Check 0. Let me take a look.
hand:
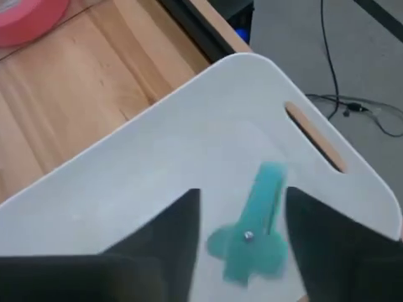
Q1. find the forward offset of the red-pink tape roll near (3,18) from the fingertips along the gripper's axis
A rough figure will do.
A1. Approx. 7 inches

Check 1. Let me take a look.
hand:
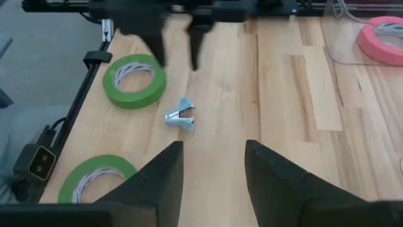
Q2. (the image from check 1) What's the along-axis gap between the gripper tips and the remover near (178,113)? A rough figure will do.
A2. Approx. 12 inches

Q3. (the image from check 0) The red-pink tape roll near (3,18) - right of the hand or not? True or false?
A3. False

